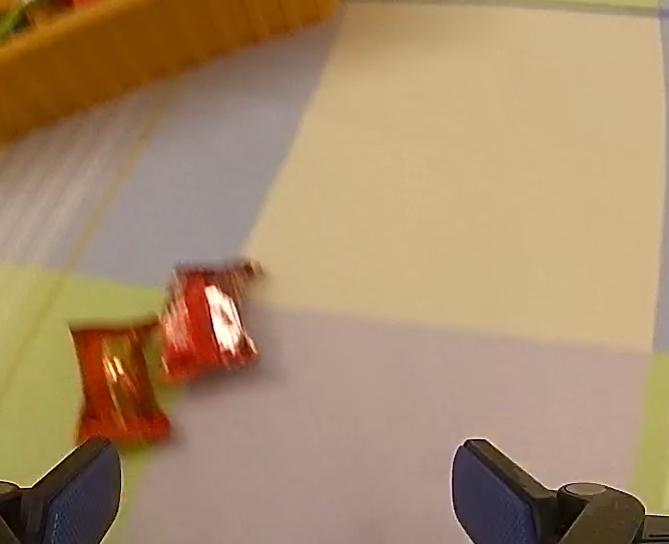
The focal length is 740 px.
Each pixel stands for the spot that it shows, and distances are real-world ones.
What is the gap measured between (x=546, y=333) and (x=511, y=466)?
0.12 meters

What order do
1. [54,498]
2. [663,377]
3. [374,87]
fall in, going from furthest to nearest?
[374,87]
[663,377]
[54,498]

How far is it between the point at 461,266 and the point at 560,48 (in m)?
0.12

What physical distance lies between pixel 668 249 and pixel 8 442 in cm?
24.3

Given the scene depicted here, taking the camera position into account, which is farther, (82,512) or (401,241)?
(401,241)

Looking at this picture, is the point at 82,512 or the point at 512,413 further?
the point at 512,413

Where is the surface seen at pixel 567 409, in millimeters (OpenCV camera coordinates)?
(71, 41, 218)

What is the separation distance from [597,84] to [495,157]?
6.0cm

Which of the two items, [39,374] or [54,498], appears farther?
[39,374]

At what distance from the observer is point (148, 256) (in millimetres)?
285

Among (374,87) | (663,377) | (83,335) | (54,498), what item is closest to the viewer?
(54,498)

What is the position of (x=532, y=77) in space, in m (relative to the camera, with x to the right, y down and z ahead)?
(0.083, -0.081, 0.299)

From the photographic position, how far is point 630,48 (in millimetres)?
299

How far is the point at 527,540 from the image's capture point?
103 millimetres

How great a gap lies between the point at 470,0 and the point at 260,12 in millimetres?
98

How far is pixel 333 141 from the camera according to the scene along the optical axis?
30.1 cm

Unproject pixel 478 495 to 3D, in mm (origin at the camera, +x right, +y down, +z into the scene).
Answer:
(25, 39, 126)

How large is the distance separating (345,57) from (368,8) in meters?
0.04

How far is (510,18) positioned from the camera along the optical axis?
32.3 cm

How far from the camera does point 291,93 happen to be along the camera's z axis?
0.32m

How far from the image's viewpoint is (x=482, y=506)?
0.404 feet

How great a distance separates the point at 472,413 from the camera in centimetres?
22.4

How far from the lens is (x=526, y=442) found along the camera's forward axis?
21.5cm
